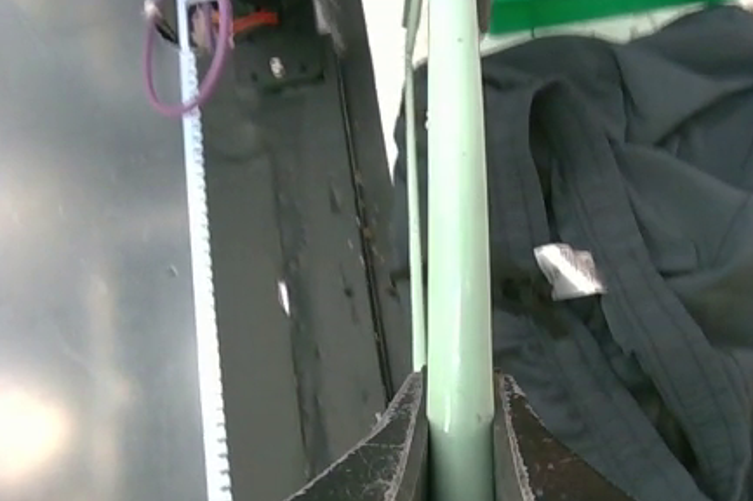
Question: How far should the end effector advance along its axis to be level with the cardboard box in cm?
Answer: Not in this picture

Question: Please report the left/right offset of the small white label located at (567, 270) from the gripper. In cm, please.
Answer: 7 cm right

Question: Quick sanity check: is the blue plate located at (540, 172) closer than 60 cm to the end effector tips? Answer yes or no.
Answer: No blue plate in this image

